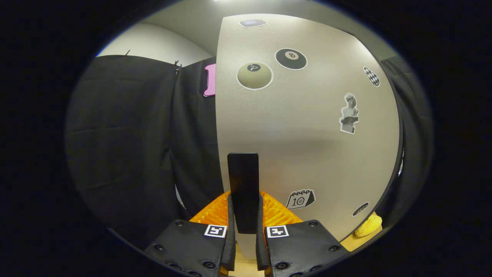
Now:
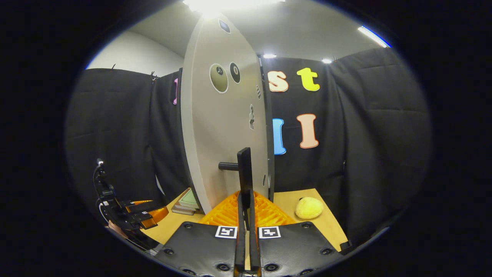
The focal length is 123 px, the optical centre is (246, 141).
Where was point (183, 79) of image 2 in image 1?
moved
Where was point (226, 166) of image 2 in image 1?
moved
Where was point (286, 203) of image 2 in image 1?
hidden
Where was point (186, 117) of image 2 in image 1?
moved
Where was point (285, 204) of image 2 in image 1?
hidden
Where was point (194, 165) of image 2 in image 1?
moved
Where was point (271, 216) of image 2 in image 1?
on the gripper
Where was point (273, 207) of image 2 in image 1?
on the gripper
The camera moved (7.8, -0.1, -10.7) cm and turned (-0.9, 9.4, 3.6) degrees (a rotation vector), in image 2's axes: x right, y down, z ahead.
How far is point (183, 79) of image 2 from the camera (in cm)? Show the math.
In image 1: it moved, so can't triangulate
Estimated depth ≈ 8.9 cm
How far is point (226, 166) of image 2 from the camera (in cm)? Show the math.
In image 1: it moved, so can't triangulate
Estimated depth ≈ 12.7 cm
